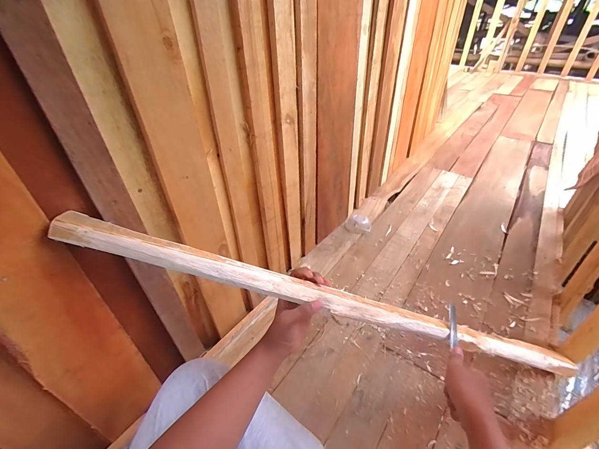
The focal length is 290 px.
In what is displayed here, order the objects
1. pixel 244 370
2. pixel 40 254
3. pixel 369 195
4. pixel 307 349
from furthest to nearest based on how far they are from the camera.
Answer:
1. pixel 369 195
2. pixel 307 349
3. pixel 244 370
4. pixel 40 254

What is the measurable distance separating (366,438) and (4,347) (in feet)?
2.037

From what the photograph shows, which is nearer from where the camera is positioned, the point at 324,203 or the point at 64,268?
the point at 64,268

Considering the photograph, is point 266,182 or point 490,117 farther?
point 490,117

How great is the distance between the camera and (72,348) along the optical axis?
438mm

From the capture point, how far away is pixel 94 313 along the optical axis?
44.9 centimetres

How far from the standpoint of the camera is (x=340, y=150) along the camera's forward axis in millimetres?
925

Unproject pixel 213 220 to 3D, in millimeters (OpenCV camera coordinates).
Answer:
(-177, -7, 588)

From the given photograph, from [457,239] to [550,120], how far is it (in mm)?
1617

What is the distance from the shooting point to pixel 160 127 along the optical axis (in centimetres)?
44.4

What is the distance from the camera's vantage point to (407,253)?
0.975 m

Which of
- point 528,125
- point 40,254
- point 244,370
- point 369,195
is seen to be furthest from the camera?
point 528,125

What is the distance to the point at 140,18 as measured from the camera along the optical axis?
38.0cm

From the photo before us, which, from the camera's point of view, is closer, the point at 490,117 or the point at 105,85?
the point at 105,85

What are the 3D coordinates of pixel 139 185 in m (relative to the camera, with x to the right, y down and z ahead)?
(-0.257, -0.062, 0.458)

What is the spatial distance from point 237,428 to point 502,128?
85.62 inches

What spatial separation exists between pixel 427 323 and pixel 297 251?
0.470 metres

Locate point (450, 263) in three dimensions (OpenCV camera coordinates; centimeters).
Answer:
(49.5, 12.9, 93.3)

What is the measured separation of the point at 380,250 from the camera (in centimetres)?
98.8

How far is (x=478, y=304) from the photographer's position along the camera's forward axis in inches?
31.52

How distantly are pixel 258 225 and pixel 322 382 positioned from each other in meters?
0.402

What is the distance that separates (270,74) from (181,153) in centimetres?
26.1

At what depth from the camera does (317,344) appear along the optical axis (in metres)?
0.735
